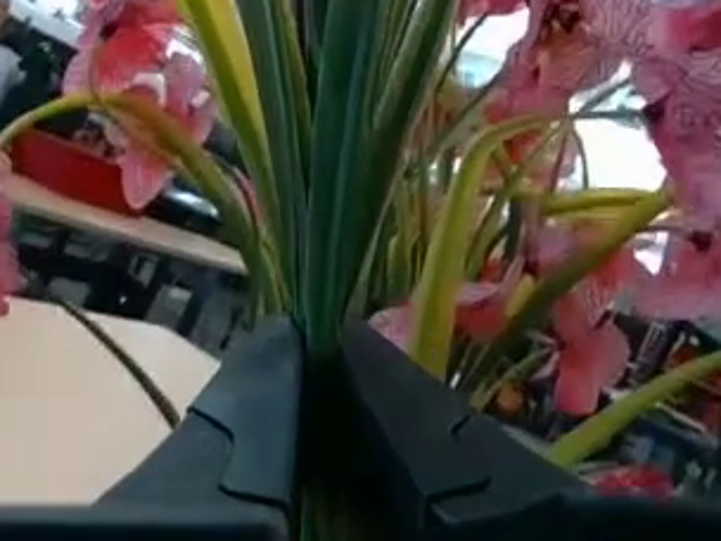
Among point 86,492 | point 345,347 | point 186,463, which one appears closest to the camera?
point 186,463

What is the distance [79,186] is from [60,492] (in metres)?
2.70

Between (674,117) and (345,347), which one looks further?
(674,117)

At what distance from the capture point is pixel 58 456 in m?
0.70

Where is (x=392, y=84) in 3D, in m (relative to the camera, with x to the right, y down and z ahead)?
(0.004, -0.026, 0.109)

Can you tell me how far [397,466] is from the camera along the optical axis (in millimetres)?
70

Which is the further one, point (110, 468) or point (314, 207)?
point (110, 468)

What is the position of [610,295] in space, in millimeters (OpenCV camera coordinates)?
(50, 5, 166)

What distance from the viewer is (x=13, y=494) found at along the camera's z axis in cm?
59.2

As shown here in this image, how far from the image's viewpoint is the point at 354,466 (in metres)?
0.08

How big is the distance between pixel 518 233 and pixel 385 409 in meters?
0.09

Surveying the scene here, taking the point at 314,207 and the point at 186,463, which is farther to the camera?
the point at 314,207

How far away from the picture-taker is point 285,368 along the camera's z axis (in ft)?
0.28

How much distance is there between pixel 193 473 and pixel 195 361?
1282 millimetres

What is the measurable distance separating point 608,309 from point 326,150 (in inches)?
3.37

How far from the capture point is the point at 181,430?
7.0 centimetres

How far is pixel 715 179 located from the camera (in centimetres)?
16.1

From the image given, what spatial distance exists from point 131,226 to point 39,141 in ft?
1.73

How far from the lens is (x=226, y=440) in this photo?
2.69 inches

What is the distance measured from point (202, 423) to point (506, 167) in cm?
10.7

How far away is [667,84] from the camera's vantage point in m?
0.16

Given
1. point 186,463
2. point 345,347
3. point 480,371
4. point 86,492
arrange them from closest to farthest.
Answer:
point 186,463, point 345,347, point 480,371, point 86,492

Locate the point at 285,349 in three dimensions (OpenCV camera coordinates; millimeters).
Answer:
(-9, 9, 91)
